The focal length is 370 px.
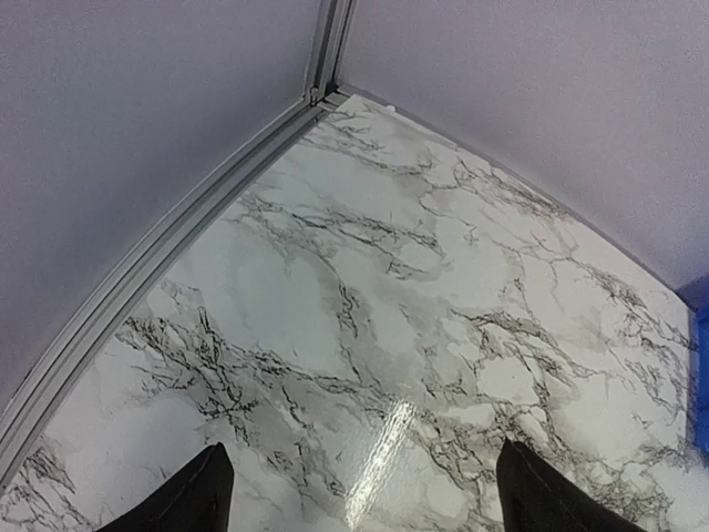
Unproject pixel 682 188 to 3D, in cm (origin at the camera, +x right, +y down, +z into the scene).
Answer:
(37.8, -9.9, 32.0)

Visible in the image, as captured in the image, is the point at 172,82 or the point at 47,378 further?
the point at 172,82

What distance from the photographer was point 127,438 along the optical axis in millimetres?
187

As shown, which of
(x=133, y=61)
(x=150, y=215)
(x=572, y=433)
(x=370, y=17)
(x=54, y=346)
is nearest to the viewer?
(x=133, y=61)

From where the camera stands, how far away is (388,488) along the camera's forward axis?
21.0 centimetres

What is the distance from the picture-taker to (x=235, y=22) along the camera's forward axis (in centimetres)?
25.6

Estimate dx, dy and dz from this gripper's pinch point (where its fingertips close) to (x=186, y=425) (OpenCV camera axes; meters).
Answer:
(-0.110, 0.041, 0.109)

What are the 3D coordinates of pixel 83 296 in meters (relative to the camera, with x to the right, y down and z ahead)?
(-0.225, 0.019, 0.245)

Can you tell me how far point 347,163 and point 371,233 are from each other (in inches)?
3.30

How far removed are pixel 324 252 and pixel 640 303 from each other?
1.214ft

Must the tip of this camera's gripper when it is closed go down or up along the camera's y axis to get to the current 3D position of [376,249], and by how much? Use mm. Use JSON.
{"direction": "up", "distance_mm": 72}

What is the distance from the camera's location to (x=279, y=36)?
326 millimetres

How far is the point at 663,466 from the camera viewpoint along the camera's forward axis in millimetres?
254

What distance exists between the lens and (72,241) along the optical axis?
0.22 m

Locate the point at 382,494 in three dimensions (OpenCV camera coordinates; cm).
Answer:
(1.3, 14.0, 20.8)

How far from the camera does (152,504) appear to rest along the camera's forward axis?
0.06 metres

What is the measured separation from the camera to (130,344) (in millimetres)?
218

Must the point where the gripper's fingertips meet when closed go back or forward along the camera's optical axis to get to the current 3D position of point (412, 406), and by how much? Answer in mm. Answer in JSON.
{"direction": "forward", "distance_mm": 150}

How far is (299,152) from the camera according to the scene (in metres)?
0.34

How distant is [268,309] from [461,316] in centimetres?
14.9

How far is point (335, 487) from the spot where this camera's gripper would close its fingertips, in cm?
13.7

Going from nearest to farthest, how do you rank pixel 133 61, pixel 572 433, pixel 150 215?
1. pixel 133 61
2. pixel 572 433
3. pixel 150 215

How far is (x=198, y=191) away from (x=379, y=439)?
0.863 ft

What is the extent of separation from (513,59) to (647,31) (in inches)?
5.91

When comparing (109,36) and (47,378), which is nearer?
(109,36)

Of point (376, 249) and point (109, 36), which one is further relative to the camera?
point (376, 249)

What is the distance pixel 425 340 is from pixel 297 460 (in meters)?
0.13
